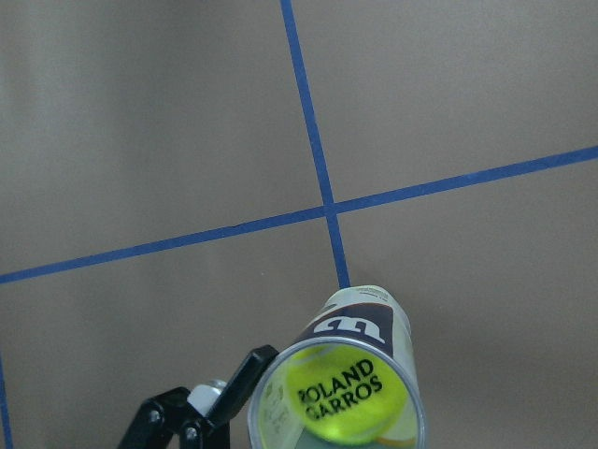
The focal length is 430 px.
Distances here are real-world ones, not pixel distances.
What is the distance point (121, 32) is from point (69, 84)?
0.265 feet

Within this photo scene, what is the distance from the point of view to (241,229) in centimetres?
41.7

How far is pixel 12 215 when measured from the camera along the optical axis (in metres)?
0.481

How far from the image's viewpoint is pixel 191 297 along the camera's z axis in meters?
0.428

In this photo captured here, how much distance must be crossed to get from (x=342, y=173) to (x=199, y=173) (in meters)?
0.143

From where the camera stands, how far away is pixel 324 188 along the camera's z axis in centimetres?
39.9

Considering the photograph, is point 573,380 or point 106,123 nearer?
point 573,380

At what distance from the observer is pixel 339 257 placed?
394 mm

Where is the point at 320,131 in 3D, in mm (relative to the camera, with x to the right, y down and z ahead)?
(20, -85, 401)

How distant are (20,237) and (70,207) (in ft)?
0.241

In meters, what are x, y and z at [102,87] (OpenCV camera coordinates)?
(-0.209, -0.144, 0.458)

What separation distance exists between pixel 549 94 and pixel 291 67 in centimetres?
22.5

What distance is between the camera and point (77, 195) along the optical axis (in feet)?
1.514

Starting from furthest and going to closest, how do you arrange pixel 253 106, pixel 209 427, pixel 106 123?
pixel 106 123 → pixel 253 106 → pixel 209 427

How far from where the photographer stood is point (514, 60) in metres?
0.364

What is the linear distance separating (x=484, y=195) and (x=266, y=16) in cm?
26.3

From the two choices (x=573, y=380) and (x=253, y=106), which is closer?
(x=573, y=380)

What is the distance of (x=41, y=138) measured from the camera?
1.555ft

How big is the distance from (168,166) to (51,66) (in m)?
0.184

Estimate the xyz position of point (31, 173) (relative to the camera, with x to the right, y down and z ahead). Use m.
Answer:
(-0.296, -0.055, 0.476)

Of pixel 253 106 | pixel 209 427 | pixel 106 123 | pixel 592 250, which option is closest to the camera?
pixel 209 427

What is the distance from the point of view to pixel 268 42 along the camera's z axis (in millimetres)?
415

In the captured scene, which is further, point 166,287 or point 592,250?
point 166,287
